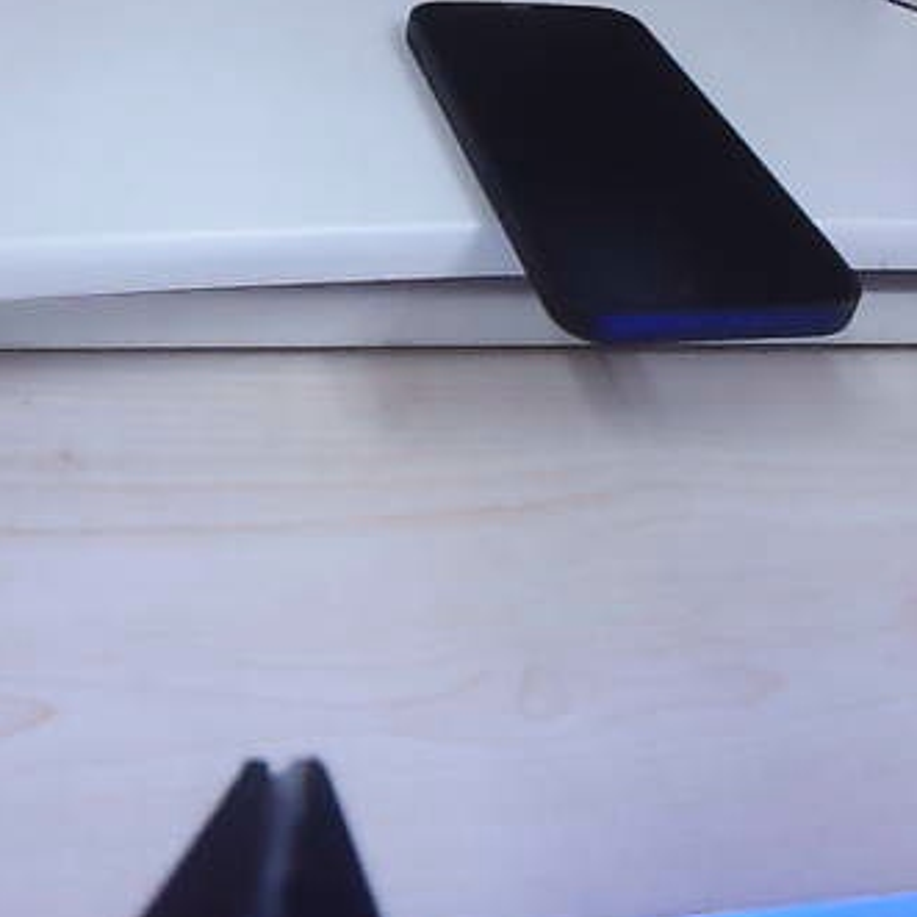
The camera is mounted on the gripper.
Query: What is the distance that the fingertips are from the phone seen at <627, 164>?
(A) 13 cm
(B) 27 cm
Result: B
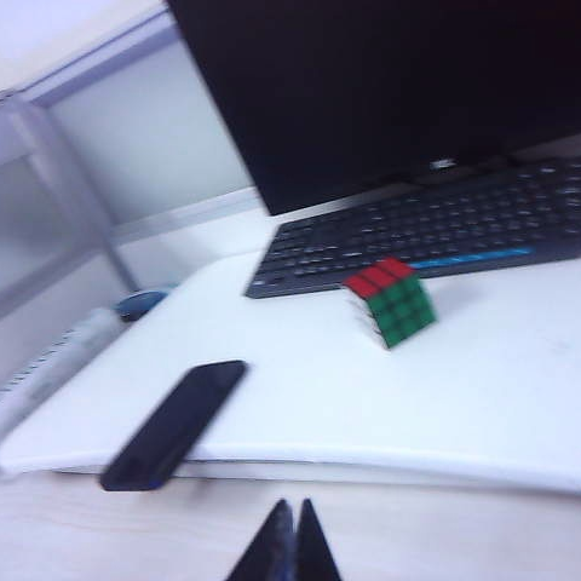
Query: What is the distance that the fingertips are from the cube seen at <390, 301>?
(A) 40 cm
(B) 72 cm
Result: A
